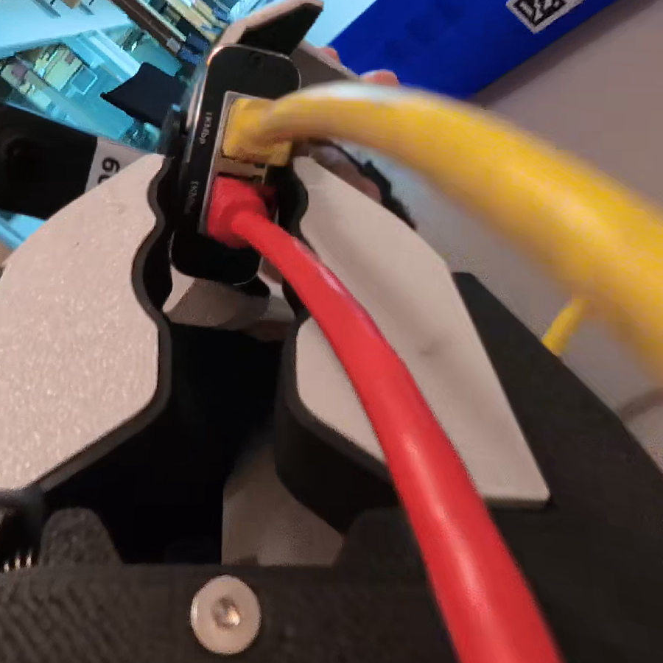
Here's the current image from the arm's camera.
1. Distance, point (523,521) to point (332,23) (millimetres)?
Roughly 1042 mm.
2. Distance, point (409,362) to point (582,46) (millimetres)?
Roughly 354 mm.
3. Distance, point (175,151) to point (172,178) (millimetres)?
Roughly 13 mm.
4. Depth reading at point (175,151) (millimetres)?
Roughly 125 mm.
